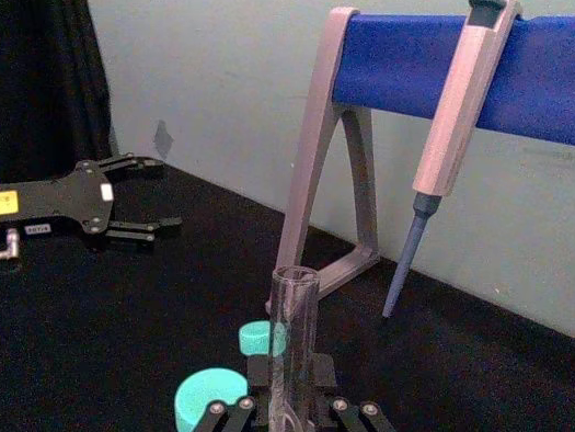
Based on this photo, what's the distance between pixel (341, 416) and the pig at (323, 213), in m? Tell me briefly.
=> The camera can't see the pig from here.
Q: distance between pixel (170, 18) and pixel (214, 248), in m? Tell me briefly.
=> Just about 0.394 metres.
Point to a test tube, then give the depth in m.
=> (292, 340), 0.122 metres
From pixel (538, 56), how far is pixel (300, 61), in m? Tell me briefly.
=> Best guess: 0.323 metres.
